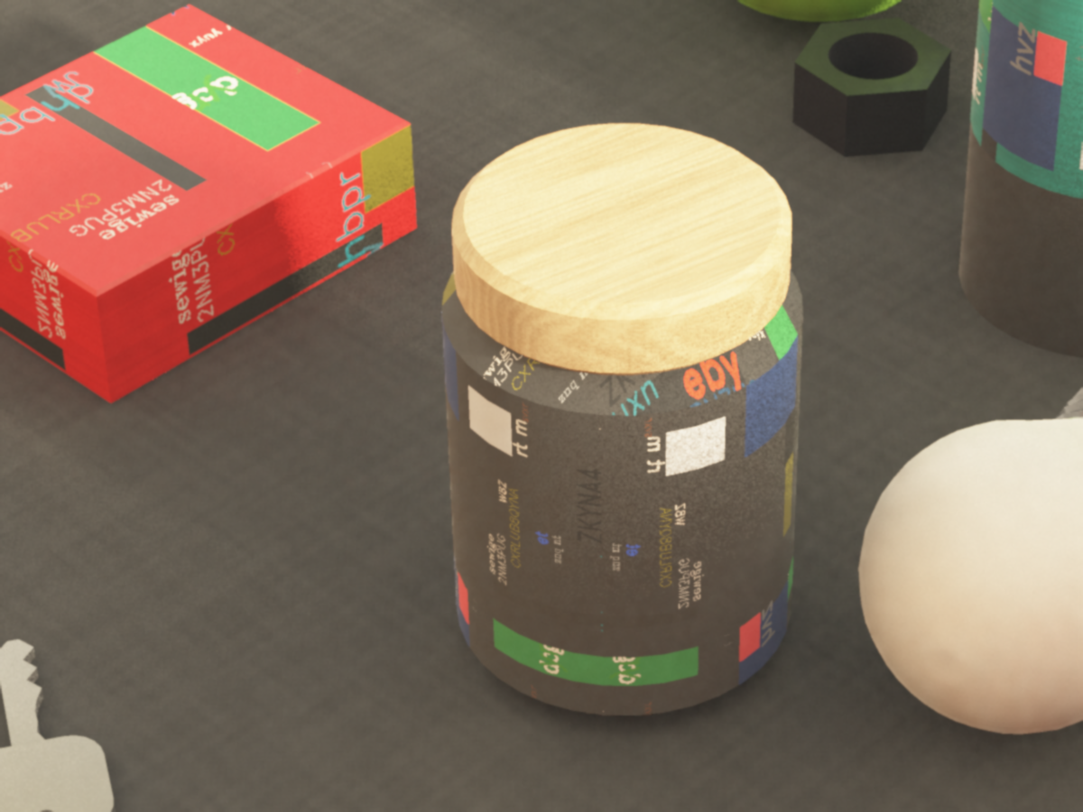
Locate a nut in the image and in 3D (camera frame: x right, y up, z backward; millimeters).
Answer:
(871, 87), at (76, 73, -700)

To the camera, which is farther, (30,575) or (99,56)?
(99,56)

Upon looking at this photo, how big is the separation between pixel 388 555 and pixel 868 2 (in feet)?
0.70

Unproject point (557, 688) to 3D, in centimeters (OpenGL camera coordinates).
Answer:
(0.3, -5.1, -55.4)

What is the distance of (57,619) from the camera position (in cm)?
58.8

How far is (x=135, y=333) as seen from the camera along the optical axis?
63.6cm

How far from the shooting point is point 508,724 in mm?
562

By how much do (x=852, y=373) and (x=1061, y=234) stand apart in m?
0.05

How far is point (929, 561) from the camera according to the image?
0.53 m

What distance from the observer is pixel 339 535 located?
1.987ft

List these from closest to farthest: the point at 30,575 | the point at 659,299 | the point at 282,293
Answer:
1. the point at 659,299
2. the point at 30,575
3. the point at 282,293

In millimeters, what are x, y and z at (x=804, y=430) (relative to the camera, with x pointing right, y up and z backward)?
(54, -5, -629)

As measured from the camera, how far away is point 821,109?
2.323ft

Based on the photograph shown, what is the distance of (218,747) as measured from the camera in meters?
0.56

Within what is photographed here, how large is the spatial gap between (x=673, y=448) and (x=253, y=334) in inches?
6.53

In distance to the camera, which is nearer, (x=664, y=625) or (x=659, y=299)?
(x=659, y=299)

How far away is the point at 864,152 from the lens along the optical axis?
0.71 m

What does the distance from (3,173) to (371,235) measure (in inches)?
3.21
